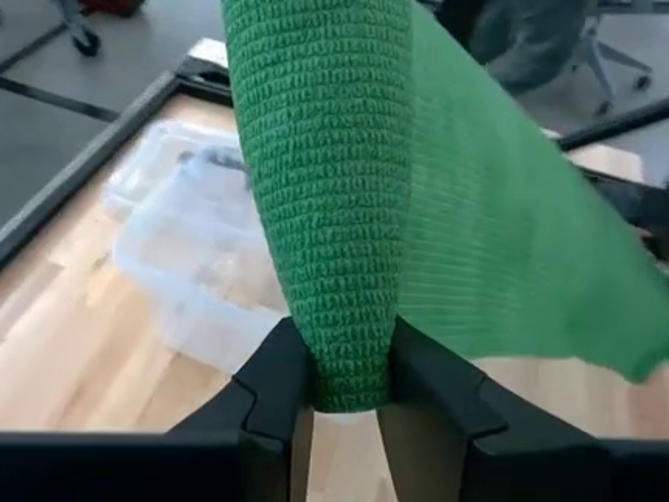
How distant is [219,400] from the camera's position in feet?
0.216

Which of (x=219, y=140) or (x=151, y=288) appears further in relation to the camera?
(x=219, y=140)

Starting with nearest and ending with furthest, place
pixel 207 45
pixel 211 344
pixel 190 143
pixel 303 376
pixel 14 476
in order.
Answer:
pixel 14 476 < pixel 303 376 < pixel 211 344 < pixel 190 143 < pixel 207 45

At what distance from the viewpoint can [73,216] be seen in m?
0.599

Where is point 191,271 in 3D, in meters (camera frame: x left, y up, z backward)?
(0.166, -0.023, -0.572)

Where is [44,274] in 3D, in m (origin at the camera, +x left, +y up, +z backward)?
(0.328, -0.026, -0.540)

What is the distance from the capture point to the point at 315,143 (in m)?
0.087

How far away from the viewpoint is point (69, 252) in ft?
1.849

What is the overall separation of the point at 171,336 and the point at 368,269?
0.468m

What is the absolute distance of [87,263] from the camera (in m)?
0.558

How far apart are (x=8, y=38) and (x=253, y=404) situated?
9.615 feet

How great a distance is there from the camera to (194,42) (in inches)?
97.18

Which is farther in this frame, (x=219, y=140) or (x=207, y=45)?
(x=207, y=45)

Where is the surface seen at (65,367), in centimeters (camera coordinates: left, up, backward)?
(26.7, -11.6, -47.5)

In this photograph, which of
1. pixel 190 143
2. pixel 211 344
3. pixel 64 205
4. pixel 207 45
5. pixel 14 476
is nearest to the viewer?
pixel 14 476

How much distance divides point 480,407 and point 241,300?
50.7cm

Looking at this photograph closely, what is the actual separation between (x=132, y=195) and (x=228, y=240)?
14.9 cm

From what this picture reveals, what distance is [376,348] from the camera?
0.294 ft

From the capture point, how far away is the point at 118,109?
206.0cm

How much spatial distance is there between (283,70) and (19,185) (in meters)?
1.964

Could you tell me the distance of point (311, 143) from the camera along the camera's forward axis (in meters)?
0.087

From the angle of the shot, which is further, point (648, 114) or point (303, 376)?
point (648, 114)

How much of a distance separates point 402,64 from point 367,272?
0.126 feet
